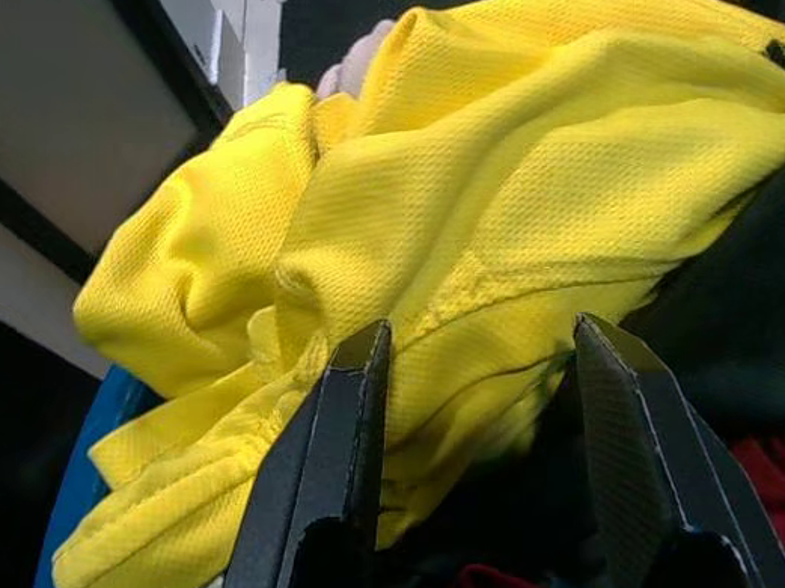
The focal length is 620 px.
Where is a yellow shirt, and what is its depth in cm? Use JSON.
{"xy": [525, 189], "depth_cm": 12.0}
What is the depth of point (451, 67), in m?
0.132
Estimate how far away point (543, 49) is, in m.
0.141
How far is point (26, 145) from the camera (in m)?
0.733
